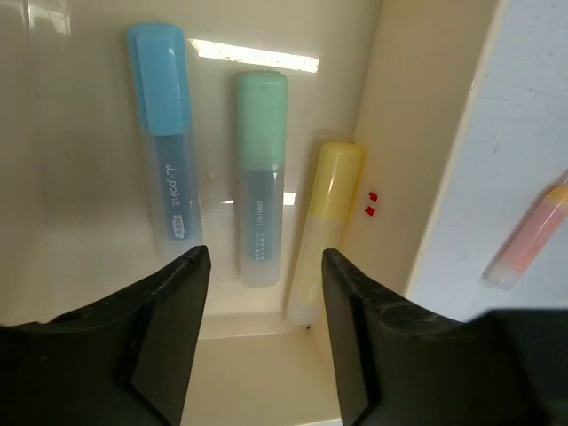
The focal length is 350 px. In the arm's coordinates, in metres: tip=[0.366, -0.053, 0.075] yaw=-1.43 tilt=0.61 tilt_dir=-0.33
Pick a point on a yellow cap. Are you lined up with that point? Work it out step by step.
Yellow cap: pixel (340, 163)
Where the gripper would land if lowered vertically: (241, 218)
Gap right in the picture ≈ 0.052 m
Gap up in the picture ≈ 0.029 m
Picture right, in the arm's axes = (cos(yaw), sin(yaw)) = (cos(-1.43), sin(-1.43)) = (0.140, -0.990)
Picture up, in the arm's axes = (-sin(yaw), cos(yaw)) = (0.990, 0.140)
Move = gap right × picture right + gap up × picture up = 0.052 × (0.140, -0.990) + 0.029 × (0.990, 0.140) = (0.036, -0.047) m
Goal = tip + move = (0.366, -0.053) + (0.036, -0.047) = (0.402, -0.100) m
Length of the move = √(0.036² + (-0.047)²) = 0.059 m
Lined up (within 0.02 m)? 0.059 ≥ 0.02, so no
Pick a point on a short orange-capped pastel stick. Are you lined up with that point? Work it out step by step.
Short orange-capped pastel stick: pixel (529, 240)
Where the gripper would land if lowered vertically: (241, 218)
Gap right in the picture ≈ 0.220 m
Gap up in the picture ≈ -0.040 m
Picture right, in the arm's axes = (cos(yaw), sin(yaw)) = (cos(-1.43), sin(-1.43)) = (0.140, -0.990)
Picture up, in the arm's axes = (-sin(yaw), cos(yaw)) = (0.990, 0.140)
Move = gap right × picture right + gap up × picture up = 0.220 × (0.140, -0.990) + (-0.040) × (0.990, 0.140) = (-0.009, -0.223) m
Goal = tip + move = (0.366, -0.053) + (-0.009, -0.223) = (0.357, -0.276) m
Length of the move = √((-0.009)² + (-0.223)²) = 0.223 m
Lined up (within 0.02 m)? 0.223 ≥ 0.02, so no
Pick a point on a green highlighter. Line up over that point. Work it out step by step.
Green highlighter: pixel (263, 89)
Where the gripper would land if lowered vertically: (241, 218)
Gap right in the picture ≈ 0.010 m
Gap up in the picture ≈ 0.066 m
Picture right, in the arm's axes = (cos(yaw), sin(yaw)) = (cos(-1.43), sin(-1.43)) = (0.140, -0.990)
Picture up, in the arm's axes = (-sin(yaw), cos(yaw)) = (0.990, 0.140)
Move = gap right × picture right + gap up × picture up = 0.010 × (0.140, -0.990) + 0.066 × (0.990, 0.140) = (0.067, -0.001) m
Goal = tip + move = (0.366, -0.053) + (0.067, -0.001) = (0.433, -0.054) m
Length of the move = √(0.067² + (-0.001)²) = 0.067 m
Lined up to begin with (within 0.02 m)? 0.067 ≥ 0.02, so no
